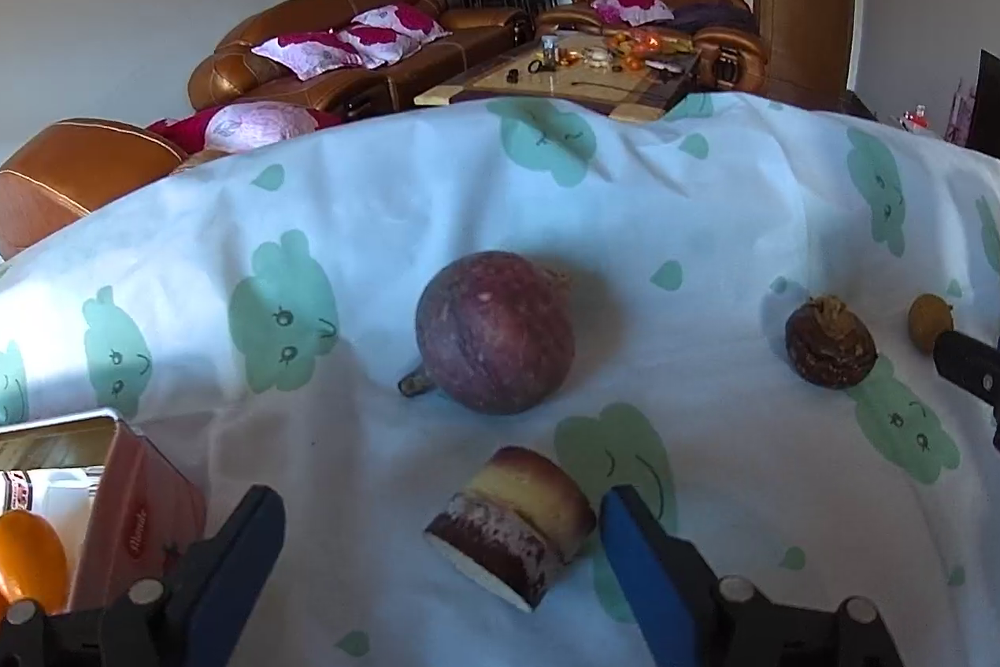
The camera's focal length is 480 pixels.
### What's the camera depth reading for the dark brown wrinkled fruit at (495,340)?
a: 0.127 metres
b: 0.262 metres
a

### Width of the dark brown wrinkled fruit at (495,340) please.
a: 0.087 metres
b: 0.047 metres
b

